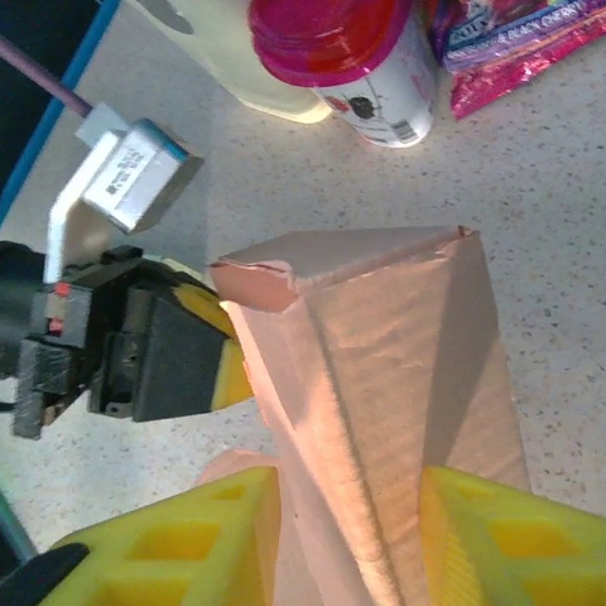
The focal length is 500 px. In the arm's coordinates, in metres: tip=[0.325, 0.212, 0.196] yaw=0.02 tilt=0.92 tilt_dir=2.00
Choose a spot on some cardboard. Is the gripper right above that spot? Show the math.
Cardboard: at (366, 327)
Where the gripper would land: (348, 491)
Gap right in the image ≈ 0.012 m
Gap up in the image ≈ 0.027 m
Image right, in the arm's axes = (cos(yaw), sin(yaw)) = (cos(0.02), sin(0.02)) = (1.000, 0.020)
Image up, in the arm's axes = (-sin(yaw), cos(yaw)) = (-0.020, 1.000)
Move = gap right · image right + gap up · image up = 0.012 · (1.000, 0.020) + 0.027 · (-0.020, 1.000) = (0.011, 0.027) m
New position = tip + move = (0.325, 0.212) + (0.011, 0.027) = (0.336, 0.239) m
Distance to move = √(0.011² + 0.027²) = 0.029 m
Lined up (within 0.02 m)? 0.029 ≥ 0.02, so no
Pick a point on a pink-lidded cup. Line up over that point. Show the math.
Pink-lidded cup: at (360, 53)
Where the gripper would land: (348, 491)
Gap right in the image ≈ -0.032 m, ignoring height (the point only appears right of the landing spot because of the viewpoint)
Gap up in the image ≈ 0.201 m
Image right, in the arm's axes = (cos(yaw), sin(yaw)) = (cos(0.02), sin(0.02)) = (1.000, 0.020)
Image up, in the arm's axes = (-sin(yaw), cos(yaw)) = (-0.020, 1.000)
Move = gap right · image right + gap up · image up = -0.032 · (1.000, 0.020) + 0.201 · (-0.020, 1.000) = (-0.036, 0.200) m
New position = tip + move = (0.325, 0.212) + (-0.036, 0.200) = (0.289, 0.412) m
Distance to move = √((-0.036)² + 0.200²) = 0.203 m
Lined up already (within 0.02 m)? 0.203 ≥ 0.02, so no
